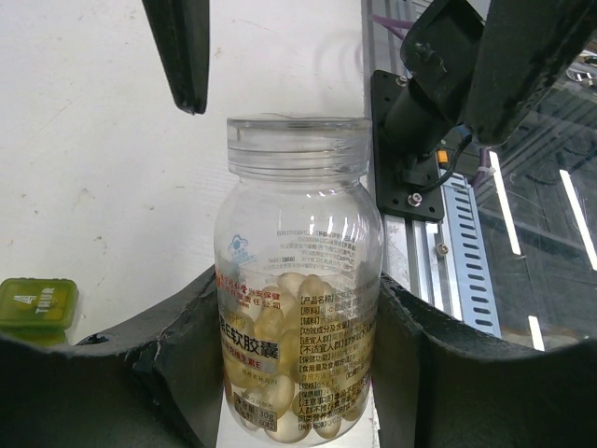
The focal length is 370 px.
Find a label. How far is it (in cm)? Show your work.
Position in the image: (262, 417)
Endpoints: (234, 403), (276, 424)
Size in the image = sqrt((276 - 234)^2 + (424 - 403)^2) = 47 px
Actual size: about 1.4 cm
Depth = focal length * actual size / size in the image = 370 * 1.4 / 47 = 11.0 cm
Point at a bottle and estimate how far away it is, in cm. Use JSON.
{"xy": [299, 233], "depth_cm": 9.1}
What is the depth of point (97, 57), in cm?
34.0
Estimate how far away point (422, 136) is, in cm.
35.2
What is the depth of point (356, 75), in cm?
43.2
